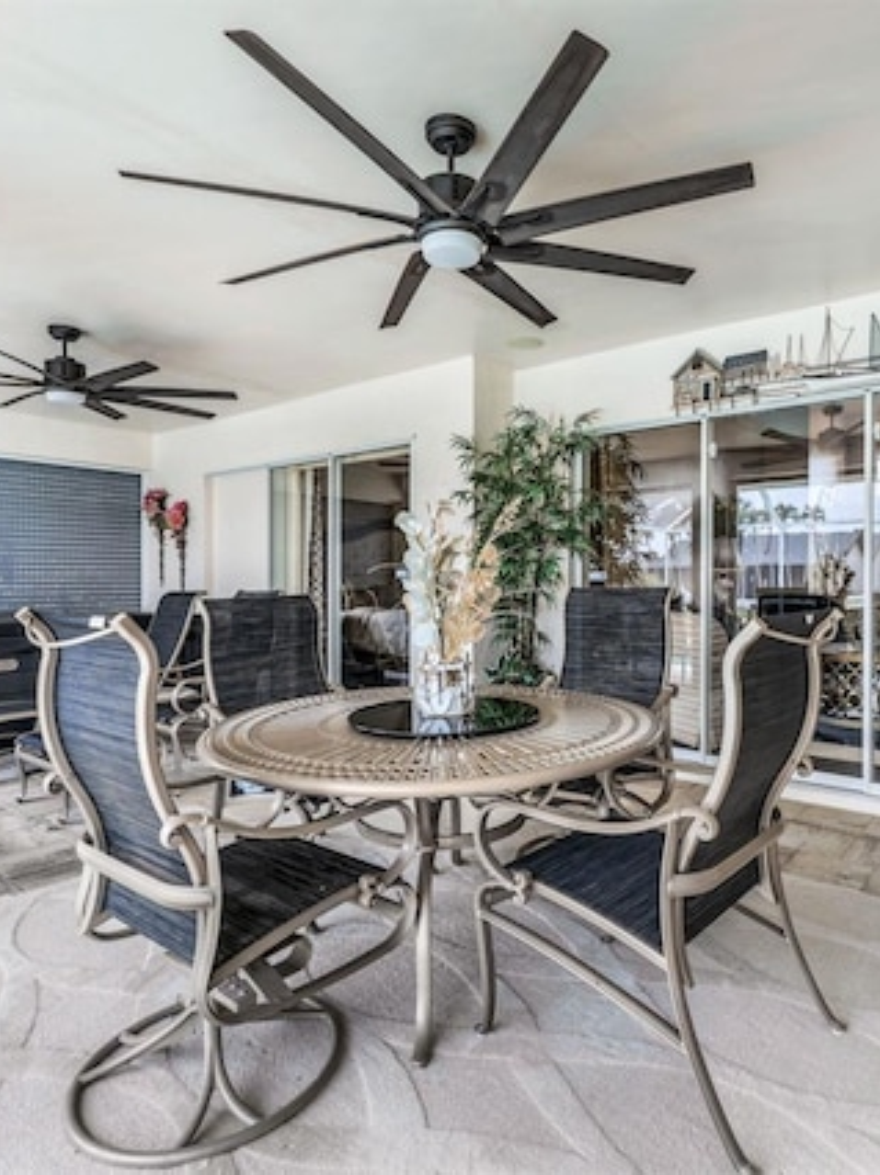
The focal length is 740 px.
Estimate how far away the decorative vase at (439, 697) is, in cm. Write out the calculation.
Edge pixels: (431, 648), (431, 736)
Real size ≈ 27.1 cm
Size in pixels = 736 - 648 = 88 px
Distance = focal length · real size / size in pixels = 740 · 27.1 / 88 = 227.9 cm
